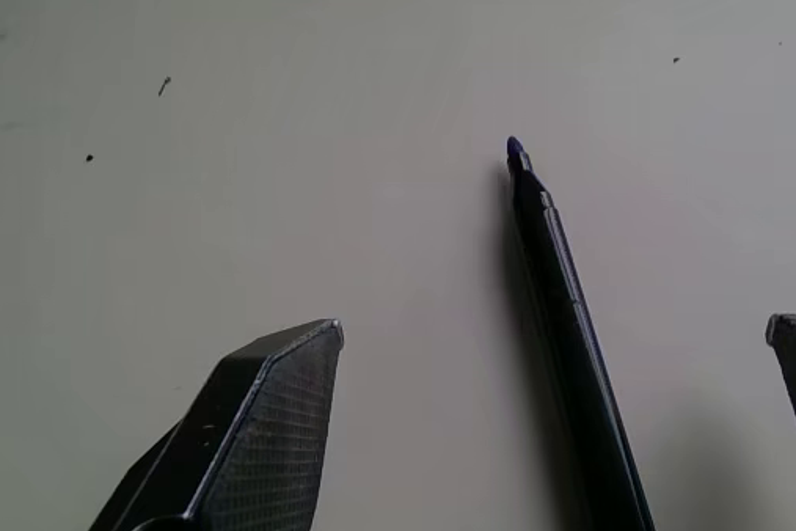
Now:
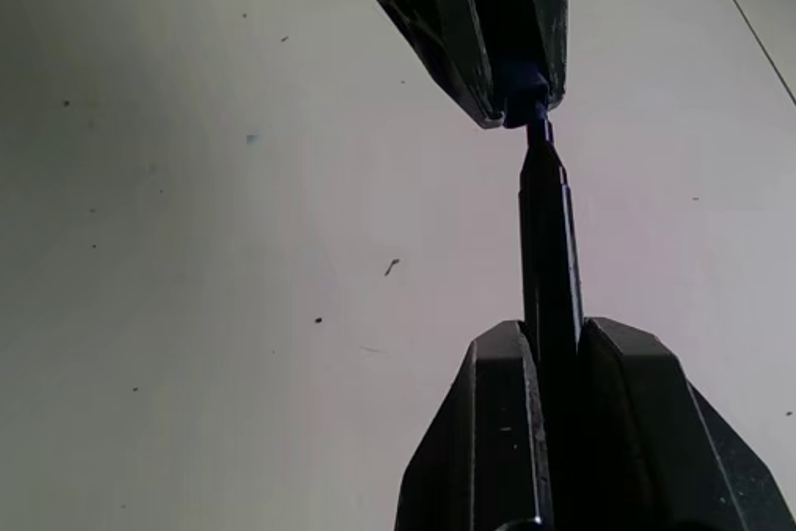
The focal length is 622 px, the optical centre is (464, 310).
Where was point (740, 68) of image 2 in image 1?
out of view
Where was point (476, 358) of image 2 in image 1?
on the gripper
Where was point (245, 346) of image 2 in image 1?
[23, 198]
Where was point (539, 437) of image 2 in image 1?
on the gripper
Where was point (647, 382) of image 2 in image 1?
on the gripper
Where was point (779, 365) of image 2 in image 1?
[652, 17]
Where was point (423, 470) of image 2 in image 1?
on the gripper
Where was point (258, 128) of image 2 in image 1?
[18, 21]
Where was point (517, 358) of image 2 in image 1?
on the gripper
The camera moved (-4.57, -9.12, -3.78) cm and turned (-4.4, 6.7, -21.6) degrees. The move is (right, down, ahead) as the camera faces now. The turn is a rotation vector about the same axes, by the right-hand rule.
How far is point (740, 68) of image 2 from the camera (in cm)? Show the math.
In image 1: out of view, so can't triangulate
Depth ≈ 26.6 cm
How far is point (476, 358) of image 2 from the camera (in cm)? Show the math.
In image 1: it moves with the camera, so can't triangulate
Depth ≈ 8.1 cm
